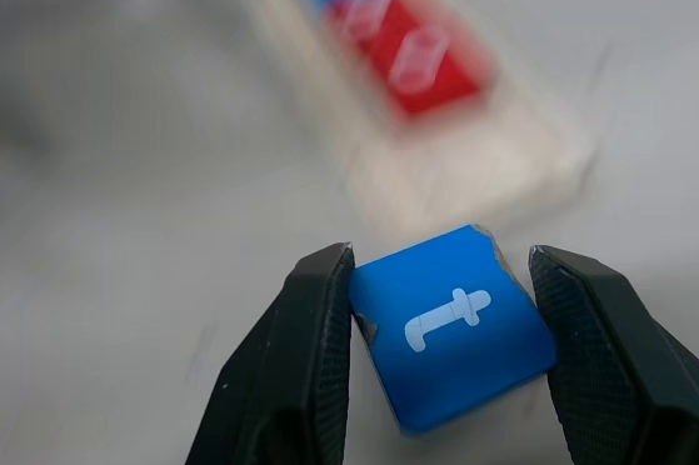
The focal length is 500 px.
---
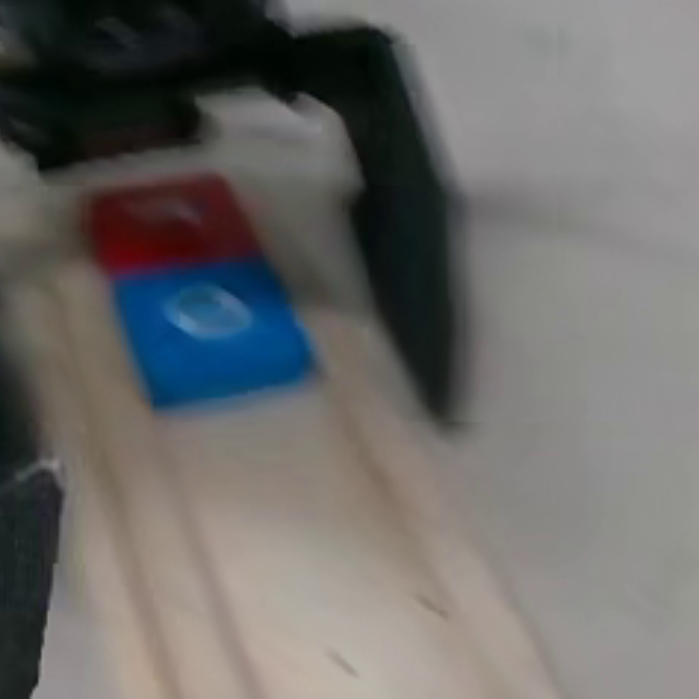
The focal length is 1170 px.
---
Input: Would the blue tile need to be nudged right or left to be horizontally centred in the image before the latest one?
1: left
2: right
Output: 1
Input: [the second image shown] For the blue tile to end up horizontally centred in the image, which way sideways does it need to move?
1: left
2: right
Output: 2
